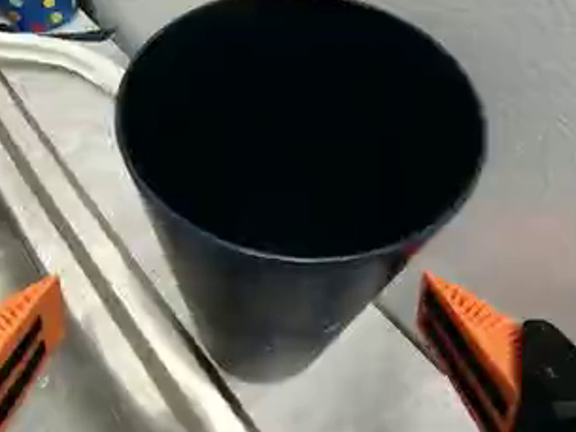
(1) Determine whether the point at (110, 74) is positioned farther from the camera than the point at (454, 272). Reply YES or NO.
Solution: YES
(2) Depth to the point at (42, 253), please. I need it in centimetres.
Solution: 25.6
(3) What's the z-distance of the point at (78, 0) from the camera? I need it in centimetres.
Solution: 39.0
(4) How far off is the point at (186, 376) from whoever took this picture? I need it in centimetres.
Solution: 23.0
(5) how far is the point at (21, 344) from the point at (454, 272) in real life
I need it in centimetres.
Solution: 16.8
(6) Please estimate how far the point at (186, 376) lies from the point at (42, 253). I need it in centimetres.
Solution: 11.4
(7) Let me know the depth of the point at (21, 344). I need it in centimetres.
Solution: 14.5
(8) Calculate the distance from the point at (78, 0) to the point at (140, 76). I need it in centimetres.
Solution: 36.1
